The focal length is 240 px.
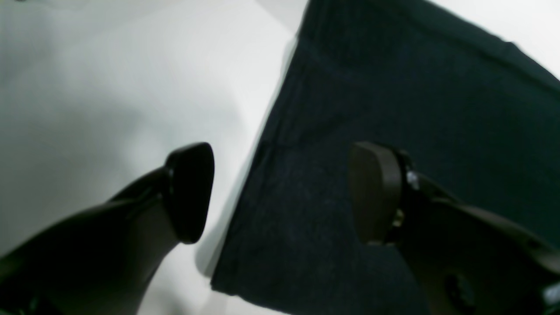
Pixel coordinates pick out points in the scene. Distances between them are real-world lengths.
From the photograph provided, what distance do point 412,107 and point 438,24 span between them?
103 mm

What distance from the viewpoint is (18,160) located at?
0.557 feet

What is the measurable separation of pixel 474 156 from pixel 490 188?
32 mm

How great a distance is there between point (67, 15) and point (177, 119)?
139mm

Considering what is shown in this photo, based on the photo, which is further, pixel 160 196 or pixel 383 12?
pixel 383 12

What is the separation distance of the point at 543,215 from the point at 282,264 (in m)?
0.24

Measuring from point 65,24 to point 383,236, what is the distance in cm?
28.8

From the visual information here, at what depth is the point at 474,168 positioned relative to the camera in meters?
0.22

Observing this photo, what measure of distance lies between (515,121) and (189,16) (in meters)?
0.33

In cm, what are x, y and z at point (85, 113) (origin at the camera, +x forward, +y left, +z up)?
(18.3, 15.5, 3.7)

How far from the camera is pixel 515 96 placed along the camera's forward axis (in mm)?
238

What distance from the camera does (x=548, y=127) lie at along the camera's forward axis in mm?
238

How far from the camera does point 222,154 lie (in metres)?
0.19

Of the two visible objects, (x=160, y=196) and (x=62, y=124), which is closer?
(x=160, y=196)

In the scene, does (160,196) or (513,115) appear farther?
(513,115)

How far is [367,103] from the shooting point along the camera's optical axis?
0.21m

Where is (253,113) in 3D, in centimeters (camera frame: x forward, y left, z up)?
(19.6, 2.6, 3.9)

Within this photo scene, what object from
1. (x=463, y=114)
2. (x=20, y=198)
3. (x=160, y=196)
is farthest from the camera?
(x=463, y=114)

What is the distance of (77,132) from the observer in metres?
0.18

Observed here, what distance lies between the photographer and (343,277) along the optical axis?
0.18 metres

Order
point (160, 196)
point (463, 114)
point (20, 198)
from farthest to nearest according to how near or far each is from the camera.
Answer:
point (463, 114) → point (20, 198) → point (160, 196)

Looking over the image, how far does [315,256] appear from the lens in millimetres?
179

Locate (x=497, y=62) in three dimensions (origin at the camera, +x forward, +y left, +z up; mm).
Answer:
(243, -221, 101)
